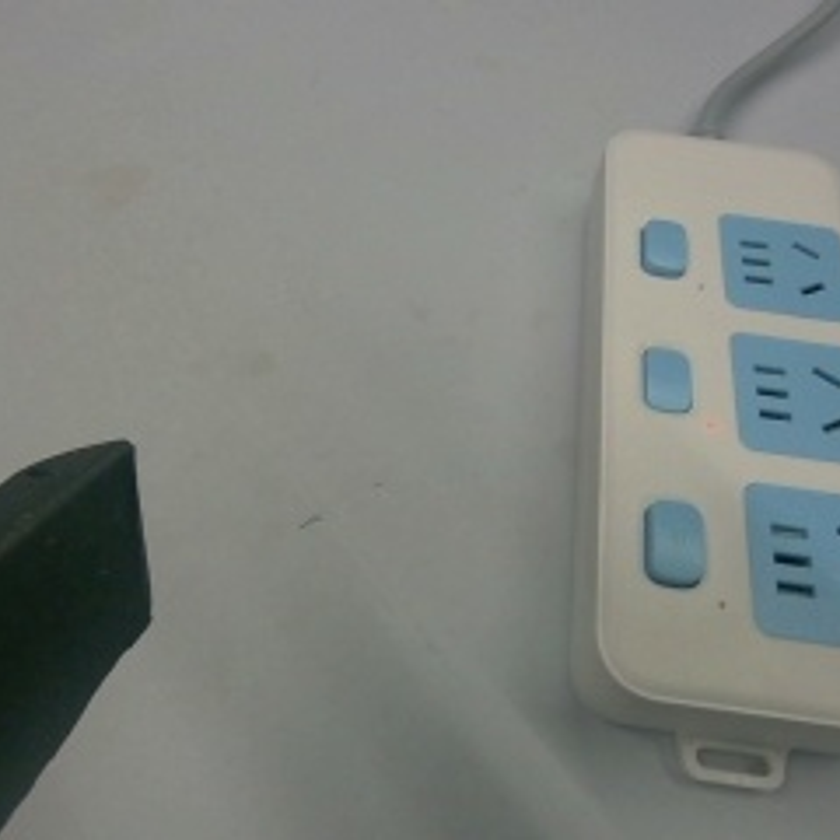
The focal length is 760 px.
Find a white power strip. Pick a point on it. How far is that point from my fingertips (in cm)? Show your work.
Where the fingertips would meet: pixel (499, 463), depth ≈ 11.2 cm
White power strip: pixel (736, 652), depth ≈ 14.7 cm
Forward = object depth - fingertip depth = 14.7 - 11.2 = 3.5 cm
Right of the fingertips ≈ 4.9 cm
Down from the fingertips ≈ 3.9 cm
Total distance = √(forward² + right² + down²) = √(3.5² + 4.9² + 3.9²) = 7.2 cm
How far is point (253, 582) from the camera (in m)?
0.178
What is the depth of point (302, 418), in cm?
20.2
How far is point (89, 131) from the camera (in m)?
0.255
